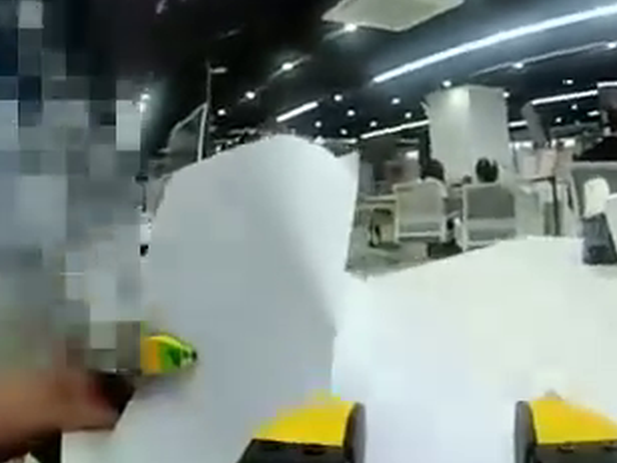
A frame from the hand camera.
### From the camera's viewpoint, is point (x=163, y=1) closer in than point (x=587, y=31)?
yep

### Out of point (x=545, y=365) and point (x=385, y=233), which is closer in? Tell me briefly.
Comparing how far point (x=545, y=365) and point (x=385, y=233) are from the camera, the nearer is point (x=545, y=365).

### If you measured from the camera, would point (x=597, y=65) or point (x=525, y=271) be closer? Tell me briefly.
Of point (x=597, y=65) and point (x=525, y=271), the lower depth value goes to point (x=525, y=271).

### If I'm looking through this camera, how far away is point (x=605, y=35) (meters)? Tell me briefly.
In this image, the depth of point (x=605, y=35) is roughly 3.70 m.

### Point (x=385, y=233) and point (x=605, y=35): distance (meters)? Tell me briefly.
The segment joining point (x=385, y=233) and point (x=605, y=35) has a length of 3.61 m.

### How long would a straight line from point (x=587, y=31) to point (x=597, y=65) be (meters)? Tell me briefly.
A straight line from point (x=587, y=31) to point (x=597, y=65) would be 0.96 m long.

